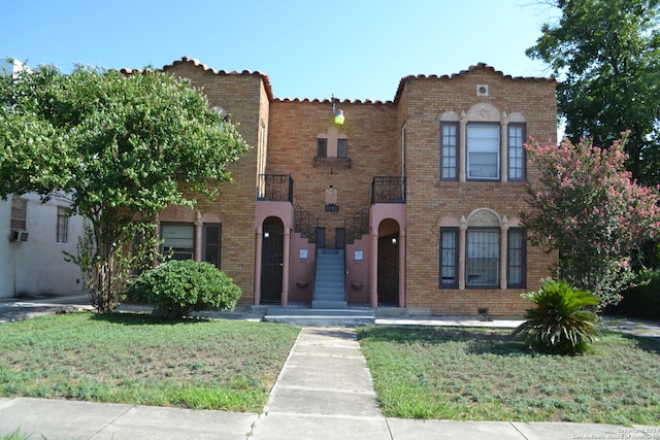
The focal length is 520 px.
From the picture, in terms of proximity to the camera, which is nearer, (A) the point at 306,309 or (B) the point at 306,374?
(B) the point at 306,374

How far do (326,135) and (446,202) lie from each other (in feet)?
15.3

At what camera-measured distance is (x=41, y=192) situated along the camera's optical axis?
11.6 metres

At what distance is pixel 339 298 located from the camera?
1408 centimetres

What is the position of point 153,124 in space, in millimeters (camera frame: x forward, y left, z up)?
(11336, 3870, 2099)

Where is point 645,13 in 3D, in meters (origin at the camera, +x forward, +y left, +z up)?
(18.34, -11.16, 7.30)

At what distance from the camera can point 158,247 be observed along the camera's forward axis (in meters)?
14.5

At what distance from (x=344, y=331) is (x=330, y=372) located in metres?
4.44

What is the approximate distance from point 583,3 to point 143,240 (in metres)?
17.0

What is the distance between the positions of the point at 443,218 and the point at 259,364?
8.22 m

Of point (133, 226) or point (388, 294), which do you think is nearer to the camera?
point (133, 226)

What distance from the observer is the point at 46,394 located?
5.84 m

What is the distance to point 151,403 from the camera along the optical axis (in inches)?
224

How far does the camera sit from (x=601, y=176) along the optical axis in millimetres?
10539

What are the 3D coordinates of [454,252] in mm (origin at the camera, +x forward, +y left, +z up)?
(14484, -3474, -923)

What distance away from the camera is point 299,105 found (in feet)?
55.1

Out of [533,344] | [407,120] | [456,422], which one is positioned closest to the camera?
[456,422]

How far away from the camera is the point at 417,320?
13.5m

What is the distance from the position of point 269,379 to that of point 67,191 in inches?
273

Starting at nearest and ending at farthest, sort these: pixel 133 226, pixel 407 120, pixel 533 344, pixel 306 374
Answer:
1. pixel 306 374
2. pixel 533 344
3. pixel 133 226
4. pixel 407 120

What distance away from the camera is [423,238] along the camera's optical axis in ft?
47.0

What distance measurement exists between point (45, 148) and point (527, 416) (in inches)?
383
